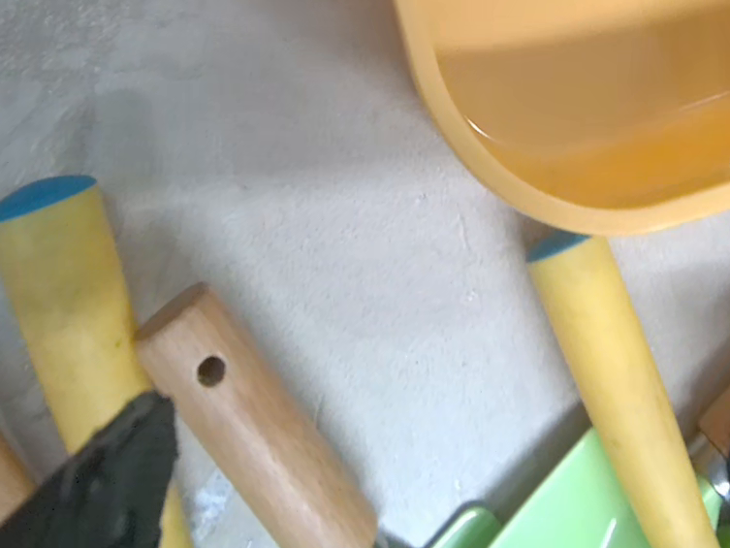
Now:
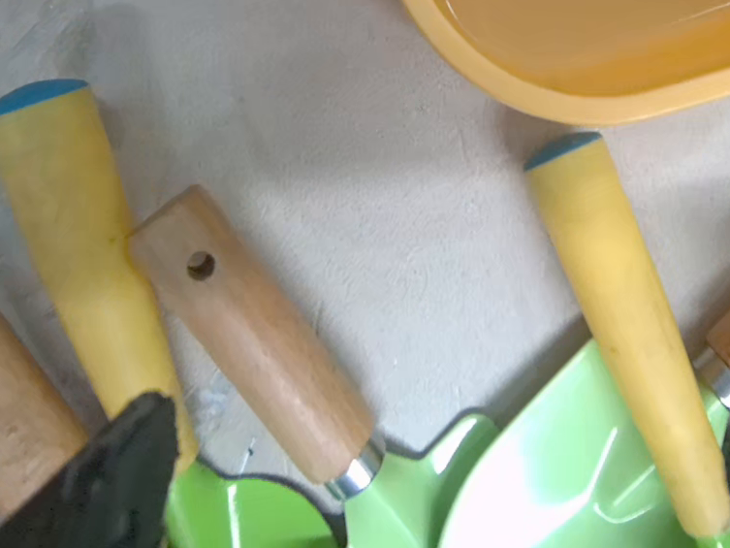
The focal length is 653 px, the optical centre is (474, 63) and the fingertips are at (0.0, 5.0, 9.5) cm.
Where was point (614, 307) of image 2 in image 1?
[616, 401]
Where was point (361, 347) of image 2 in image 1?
[362, 441]
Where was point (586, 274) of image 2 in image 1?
[589, 368]
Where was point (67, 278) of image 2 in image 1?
[71, 386]
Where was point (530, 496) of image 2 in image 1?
out of view
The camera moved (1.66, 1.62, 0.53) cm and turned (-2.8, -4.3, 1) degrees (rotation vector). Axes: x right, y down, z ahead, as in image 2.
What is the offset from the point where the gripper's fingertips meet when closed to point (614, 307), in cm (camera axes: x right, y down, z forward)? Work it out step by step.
Same point in image 1: (616, 401)
Lens distortion: small, but non-square pixels can throw off triangulation
Estimated depth ~ 17.4 cm
Right of the camera ~ 3.7 cm
Down from the camera ~ 6.1 cm
From the fingertips = (right, down, depth) - fingertips = (3.7, 6.1, 17.4) - (0.0, 5.0, 9.5) = (3.7, 1.1, 7.9) cm
Is that point where the fingertips would close? no
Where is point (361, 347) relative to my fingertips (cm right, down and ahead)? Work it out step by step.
Same point in image 1: (362, 441)
Lens distortion: small
Corrected for the turn = (362, 441) rotated by (2.8, 4.3, -1) degrees = (420, 398)
Disparity in x = 420 - 361 = 59 px
Pixels from centre = 420 - 474 = -54 px
Depth = (focal length * move right - pixels from centre * move ahead) / disparity = (653 * 1.66 - (-54) * 0.53) / 59 = (1083.98 - (-28.62)) / 59 = 1112.6 / 59 = 18.9 cm
Right of the camera ~ -3.2 cm
Down from the camera ~ 7.7 cm
From the fingertips = (right, down, depth) - fingertips = (-3.2, 7.7, 18.9) - (0.0, 5.0, 9.5) = (-3.2, 2.7, 9.4) cm
Is that point where the fingertips would close? no
